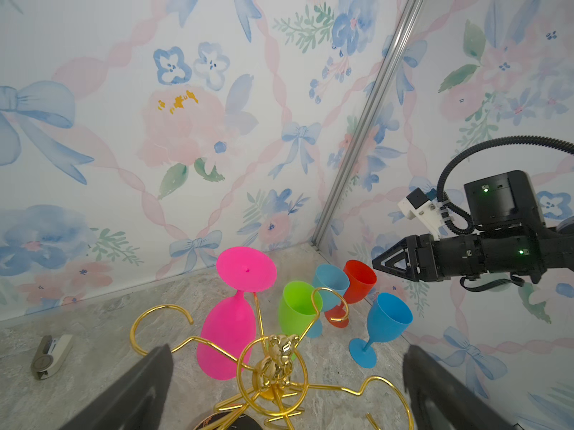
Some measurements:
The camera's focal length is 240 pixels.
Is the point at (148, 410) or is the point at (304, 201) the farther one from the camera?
The more distant is the point at (304, 201).
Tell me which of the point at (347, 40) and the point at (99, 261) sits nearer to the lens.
Going with the point at (99, 261).
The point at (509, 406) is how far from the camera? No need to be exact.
Looks like 592 millimeters.
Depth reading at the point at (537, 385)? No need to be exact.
548 millimeters from the camera.
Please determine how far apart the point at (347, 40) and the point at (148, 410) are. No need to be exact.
That's roughly 741 millimeters.
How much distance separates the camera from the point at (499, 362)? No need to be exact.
That's 598 millimeters.
